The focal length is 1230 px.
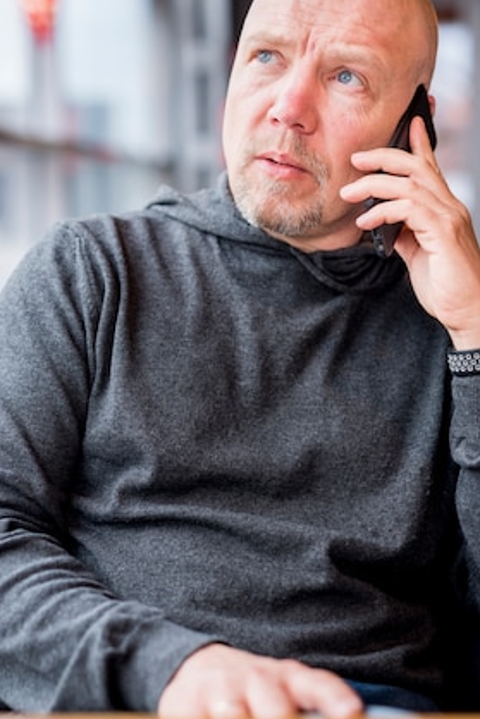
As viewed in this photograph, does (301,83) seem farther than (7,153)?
No

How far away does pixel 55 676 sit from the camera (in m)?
1.17

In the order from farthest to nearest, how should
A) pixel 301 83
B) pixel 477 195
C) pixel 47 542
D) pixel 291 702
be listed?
pixel 477 195, pixel 301 83, pixel 47 542, pixel 291 702

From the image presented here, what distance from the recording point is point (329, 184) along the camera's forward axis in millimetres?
1575

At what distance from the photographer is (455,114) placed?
8660 millimetres

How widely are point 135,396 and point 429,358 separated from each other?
41 cm

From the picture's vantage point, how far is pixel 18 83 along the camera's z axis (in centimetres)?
423

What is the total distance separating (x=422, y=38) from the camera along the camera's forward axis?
162 cm

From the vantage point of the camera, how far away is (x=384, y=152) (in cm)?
154

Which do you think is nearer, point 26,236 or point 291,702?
point 291,702

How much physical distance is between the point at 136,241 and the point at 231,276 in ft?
0.42

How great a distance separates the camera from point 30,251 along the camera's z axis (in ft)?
5.04

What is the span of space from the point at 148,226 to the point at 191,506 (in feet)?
1.31

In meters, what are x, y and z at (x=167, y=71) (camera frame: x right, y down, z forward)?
(-0.42, -1.67, 7.15)

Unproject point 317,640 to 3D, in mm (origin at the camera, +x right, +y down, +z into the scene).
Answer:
(89, 322, 1408)

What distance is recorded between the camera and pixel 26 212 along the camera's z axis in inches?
172

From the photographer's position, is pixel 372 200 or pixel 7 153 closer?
pixel 372 200

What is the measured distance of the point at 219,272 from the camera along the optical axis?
1.58 metres

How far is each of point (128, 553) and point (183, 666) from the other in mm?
348

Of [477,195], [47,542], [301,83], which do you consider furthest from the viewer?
[477,195]

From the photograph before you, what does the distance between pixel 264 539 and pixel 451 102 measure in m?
7.65

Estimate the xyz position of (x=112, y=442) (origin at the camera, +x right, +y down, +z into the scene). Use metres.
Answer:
(-0.15, 0.10, 1.42)

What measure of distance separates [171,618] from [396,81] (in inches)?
29.4
